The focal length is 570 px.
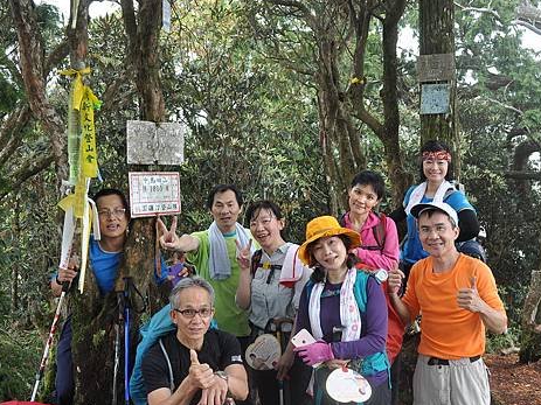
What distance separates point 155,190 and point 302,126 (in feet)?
18.0

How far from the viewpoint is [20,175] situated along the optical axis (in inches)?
233

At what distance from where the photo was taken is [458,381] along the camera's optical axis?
9.34 feet

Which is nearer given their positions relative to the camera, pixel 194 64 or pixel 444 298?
pixel 444 298

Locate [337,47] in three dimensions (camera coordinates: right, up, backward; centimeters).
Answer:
(85, 199, -718)

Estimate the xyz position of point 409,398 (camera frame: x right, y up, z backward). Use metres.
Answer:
(1.11, -1.57, -4.52)

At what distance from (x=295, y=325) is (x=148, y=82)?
1.80 m

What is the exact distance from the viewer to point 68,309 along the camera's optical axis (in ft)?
12.1

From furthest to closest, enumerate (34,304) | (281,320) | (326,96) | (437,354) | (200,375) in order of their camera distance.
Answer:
1. (34,304)
2. (326,96)
3. (281,320)
4. (437,354)
5. (200,375)

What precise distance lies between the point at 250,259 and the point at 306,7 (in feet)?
15.7

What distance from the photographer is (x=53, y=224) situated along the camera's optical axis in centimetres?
785

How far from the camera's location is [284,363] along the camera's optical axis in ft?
10.9

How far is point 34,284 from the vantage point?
8073 mm

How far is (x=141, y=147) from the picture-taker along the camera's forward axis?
358cm

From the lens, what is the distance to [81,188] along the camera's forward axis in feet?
10.9

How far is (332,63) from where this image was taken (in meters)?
6.49

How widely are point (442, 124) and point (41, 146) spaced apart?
4800 millimetres

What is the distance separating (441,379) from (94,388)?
2074 millimetres

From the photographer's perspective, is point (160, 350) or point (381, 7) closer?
point (160, 350)

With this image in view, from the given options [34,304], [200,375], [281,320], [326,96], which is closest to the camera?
[200,375]

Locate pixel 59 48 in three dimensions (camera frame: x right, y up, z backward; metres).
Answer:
(-2.19, 1.60, -5.90)

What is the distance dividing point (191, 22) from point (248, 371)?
5.91m

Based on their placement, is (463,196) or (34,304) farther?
(34,304)
